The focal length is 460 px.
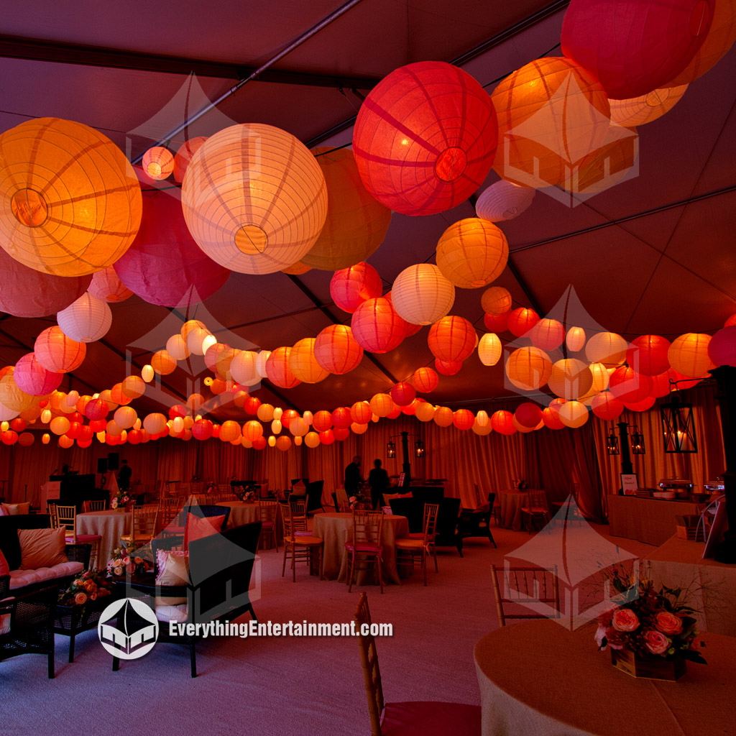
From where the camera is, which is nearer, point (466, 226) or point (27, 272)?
point (27, 272)

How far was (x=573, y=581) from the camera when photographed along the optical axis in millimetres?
5742

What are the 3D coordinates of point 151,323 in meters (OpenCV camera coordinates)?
(-4.40, -0.91, 9.35)

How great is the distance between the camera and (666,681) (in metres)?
1.78

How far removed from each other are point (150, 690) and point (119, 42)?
430 cm

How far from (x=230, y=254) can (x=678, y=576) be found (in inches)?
143

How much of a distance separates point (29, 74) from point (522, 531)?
448 inches

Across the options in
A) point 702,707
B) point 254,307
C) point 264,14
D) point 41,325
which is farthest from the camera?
point 41,325

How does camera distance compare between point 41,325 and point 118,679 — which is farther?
point 41,325

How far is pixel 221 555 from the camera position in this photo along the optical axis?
4.19 metres

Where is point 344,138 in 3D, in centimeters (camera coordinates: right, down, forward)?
(-22, -221, 442)

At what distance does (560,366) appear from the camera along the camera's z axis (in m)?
5.26

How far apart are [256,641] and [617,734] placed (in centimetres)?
362

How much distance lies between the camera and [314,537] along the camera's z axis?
6973 mm

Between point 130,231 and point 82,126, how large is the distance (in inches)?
14.5

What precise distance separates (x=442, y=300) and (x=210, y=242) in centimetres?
190

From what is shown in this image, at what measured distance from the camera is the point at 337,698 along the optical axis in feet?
10.4

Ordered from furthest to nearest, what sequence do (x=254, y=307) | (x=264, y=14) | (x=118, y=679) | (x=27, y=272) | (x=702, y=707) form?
(x=254, y=307) → (x=118, y=679) → (x=264, y=14) → (x=27, y=272) → (x=702, y=707)

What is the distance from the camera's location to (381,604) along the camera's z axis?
5359mm

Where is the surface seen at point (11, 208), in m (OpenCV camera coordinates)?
(-1.05, -0.47, 1.36)

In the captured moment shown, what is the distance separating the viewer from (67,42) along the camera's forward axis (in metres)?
2.70

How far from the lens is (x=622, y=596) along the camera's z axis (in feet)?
6.47

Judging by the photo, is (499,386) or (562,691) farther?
(499,386)
